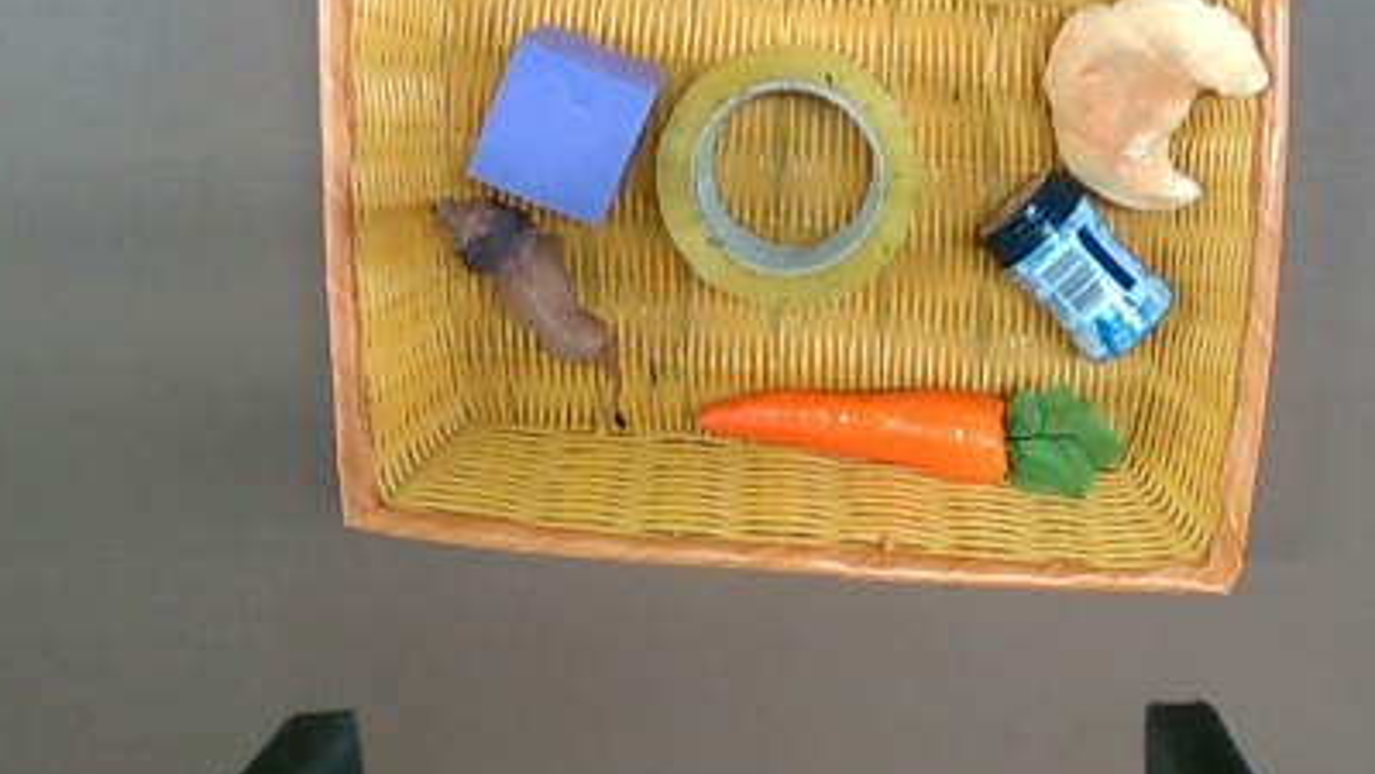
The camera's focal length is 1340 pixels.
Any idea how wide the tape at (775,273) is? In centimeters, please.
11.1
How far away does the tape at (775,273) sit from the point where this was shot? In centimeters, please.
57.2
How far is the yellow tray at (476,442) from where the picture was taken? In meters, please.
0.618
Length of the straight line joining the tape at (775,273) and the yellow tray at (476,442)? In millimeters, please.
168
